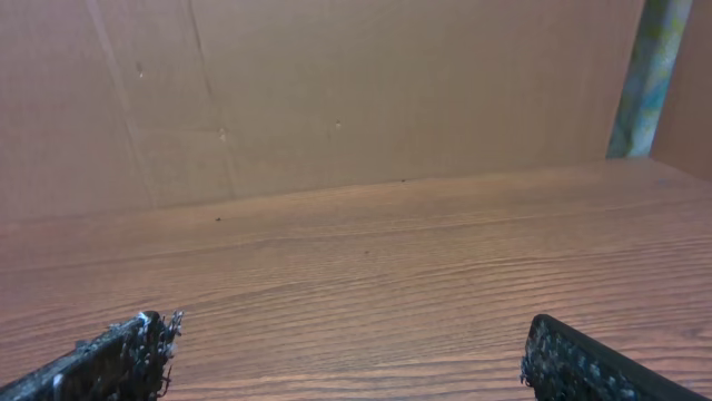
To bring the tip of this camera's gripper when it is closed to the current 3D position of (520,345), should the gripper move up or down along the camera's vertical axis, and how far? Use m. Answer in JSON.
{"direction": "down", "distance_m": 0.090}

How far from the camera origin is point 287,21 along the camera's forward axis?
53.1 cm

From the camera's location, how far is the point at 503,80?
0.58 metres

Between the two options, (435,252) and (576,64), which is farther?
(576,64)

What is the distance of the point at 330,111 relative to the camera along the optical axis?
23.15 inches

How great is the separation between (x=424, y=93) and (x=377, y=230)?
0.24 metres

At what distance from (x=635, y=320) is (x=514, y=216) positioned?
0.645ft

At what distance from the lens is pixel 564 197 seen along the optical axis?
1.725ft

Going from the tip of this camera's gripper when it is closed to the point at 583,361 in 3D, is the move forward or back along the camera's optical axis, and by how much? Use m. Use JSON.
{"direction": "back", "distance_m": 0.023}

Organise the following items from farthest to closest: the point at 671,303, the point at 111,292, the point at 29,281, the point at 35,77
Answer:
the point at 35,77 → the point at 29,281 → the point at 111,292 → the point at 671,303

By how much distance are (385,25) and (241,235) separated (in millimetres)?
376

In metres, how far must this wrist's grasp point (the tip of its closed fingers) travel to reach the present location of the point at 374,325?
0.26

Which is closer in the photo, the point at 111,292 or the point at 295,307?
the point at 295,307

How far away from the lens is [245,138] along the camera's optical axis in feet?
1.96

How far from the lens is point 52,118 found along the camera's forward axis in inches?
22.49

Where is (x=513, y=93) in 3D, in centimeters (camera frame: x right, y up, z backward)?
(26.4, 17.3, -58.9)

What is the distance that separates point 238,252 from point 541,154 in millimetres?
531

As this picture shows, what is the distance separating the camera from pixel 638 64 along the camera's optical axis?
0.58m

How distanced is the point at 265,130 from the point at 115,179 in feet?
0.91

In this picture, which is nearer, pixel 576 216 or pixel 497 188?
pixel 576 216

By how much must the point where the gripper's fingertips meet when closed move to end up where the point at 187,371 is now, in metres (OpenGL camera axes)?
(-0.144, -0.116, -0.217)

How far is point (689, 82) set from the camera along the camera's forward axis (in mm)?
559

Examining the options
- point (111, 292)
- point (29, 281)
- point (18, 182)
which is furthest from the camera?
point (18, 182)

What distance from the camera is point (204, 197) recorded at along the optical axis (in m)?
0.64

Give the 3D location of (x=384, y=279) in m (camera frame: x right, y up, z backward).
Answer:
(0.035, -0.089, -0.399)

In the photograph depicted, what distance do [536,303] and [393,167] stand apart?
0.34 m

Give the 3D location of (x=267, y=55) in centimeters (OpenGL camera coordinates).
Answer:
(-13.0, 21.8, -54.8)
